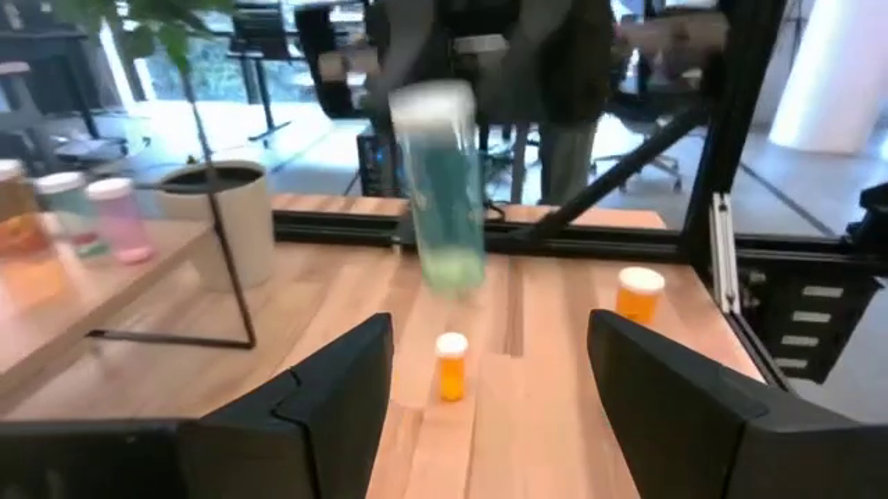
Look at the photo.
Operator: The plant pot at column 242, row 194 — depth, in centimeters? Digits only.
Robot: 52.2
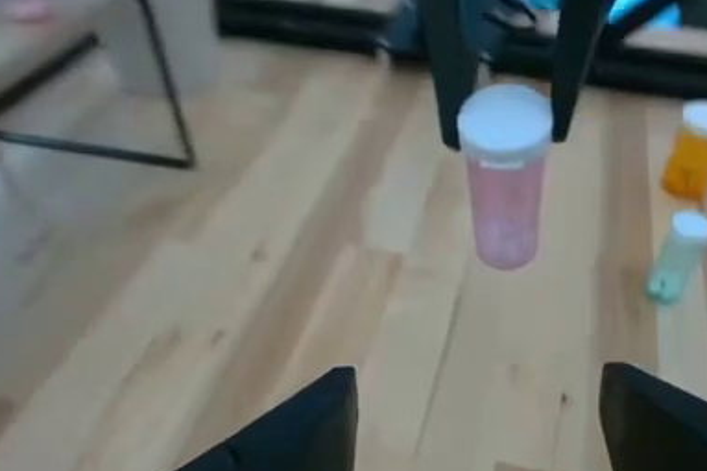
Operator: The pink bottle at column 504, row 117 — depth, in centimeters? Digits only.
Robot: 16.6
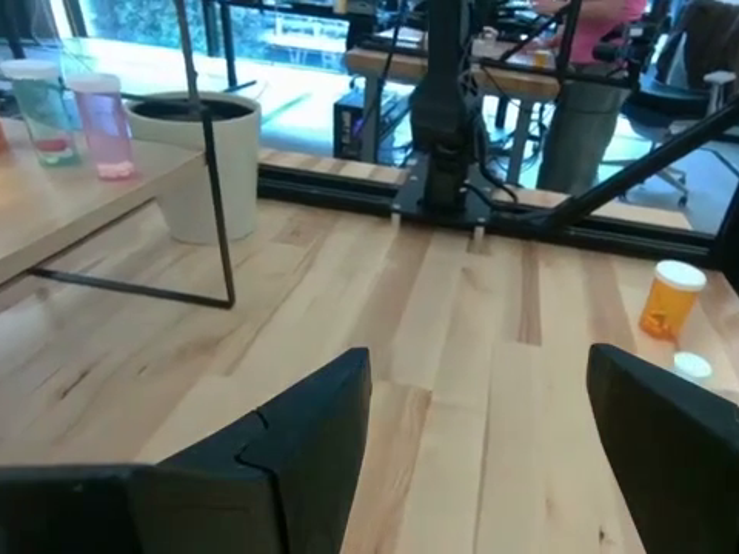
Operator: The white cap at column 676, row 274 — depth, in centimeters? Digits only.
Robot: 46.5
